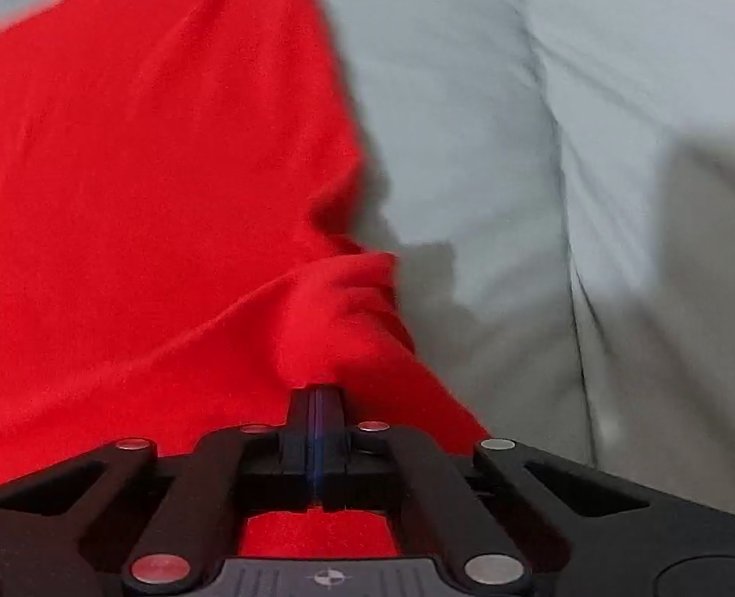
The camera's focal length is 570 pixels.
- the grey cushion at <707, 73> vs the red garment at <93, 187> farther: The red garment
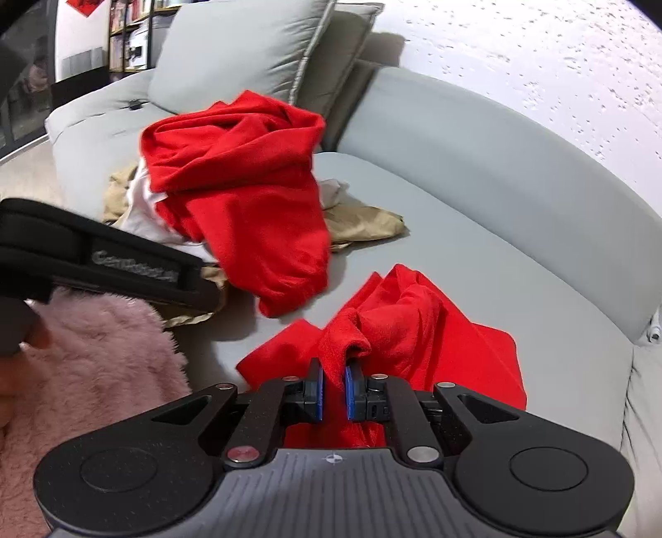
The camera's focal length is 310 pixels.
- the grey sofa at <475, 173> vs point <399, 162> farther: Point <399, 162>
